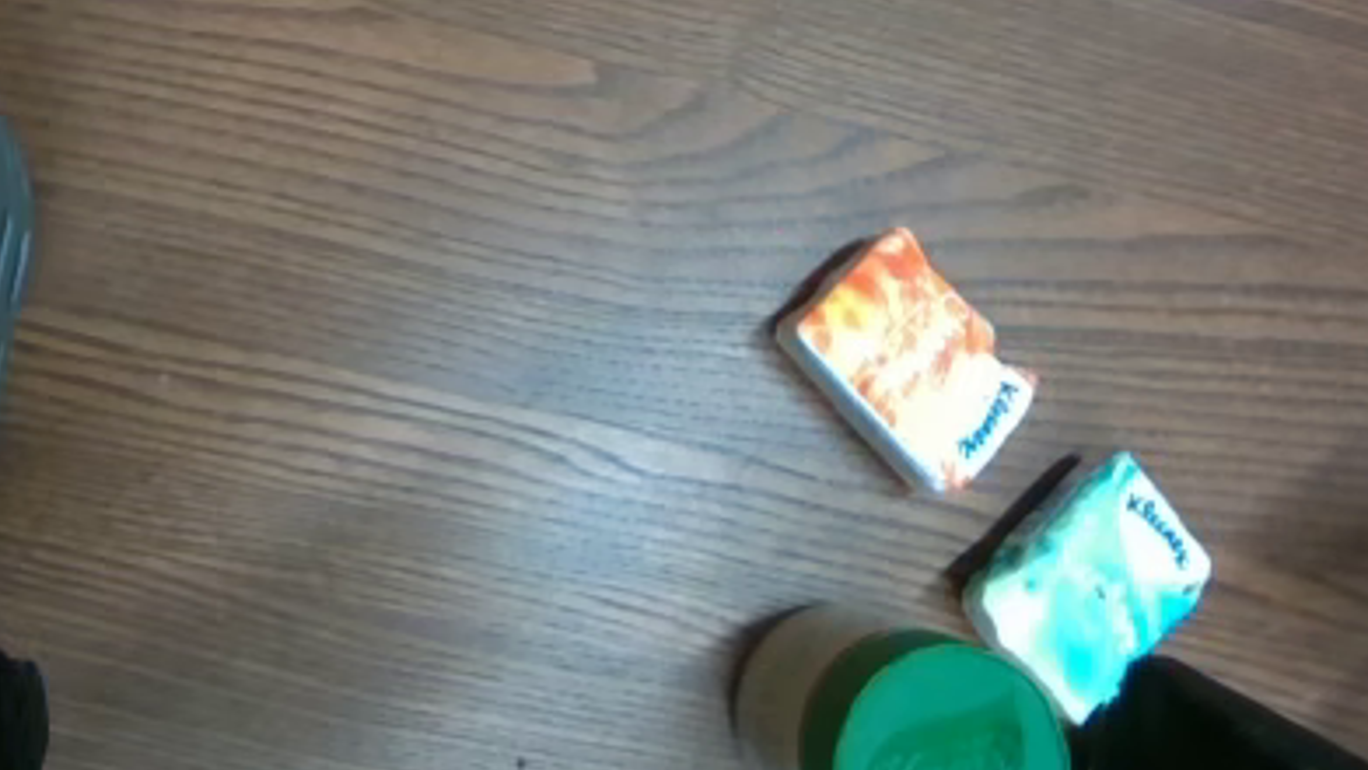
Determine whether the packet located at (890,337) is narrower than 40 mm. No
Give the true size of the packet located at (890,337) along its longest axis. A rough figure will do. 77 mm
